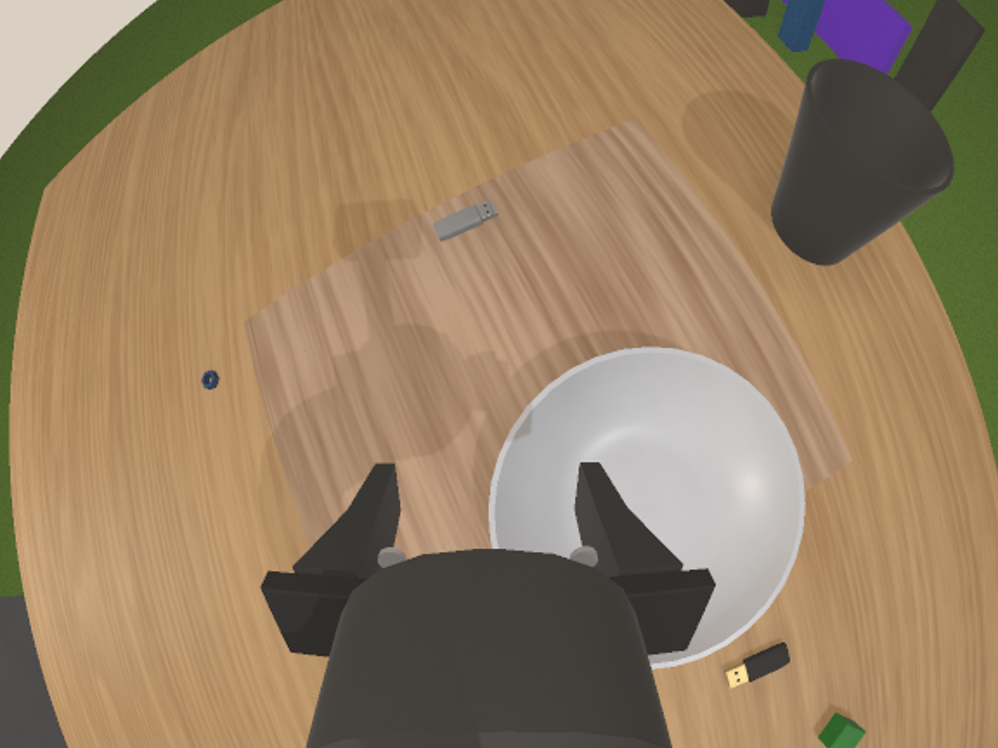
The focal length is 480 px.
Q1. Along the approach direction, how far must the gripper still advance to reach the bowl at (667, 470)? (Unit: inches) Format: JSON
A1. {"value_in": 3.6}

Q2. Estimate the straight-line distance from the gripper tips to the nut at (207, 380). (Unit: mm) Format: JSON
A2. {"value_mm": 289}

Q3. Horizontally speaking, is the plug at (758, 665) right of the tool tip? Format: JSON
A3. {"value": true}

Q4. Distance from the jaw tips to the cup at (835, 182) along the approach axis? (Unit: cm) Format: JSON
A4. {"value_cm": 8.9}

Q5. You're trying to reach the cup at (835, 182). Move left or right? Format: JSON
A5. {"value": "right"}

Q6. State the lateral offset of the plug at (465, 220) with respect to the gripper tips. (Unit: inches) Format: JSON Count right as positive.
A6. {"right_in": -0.5}

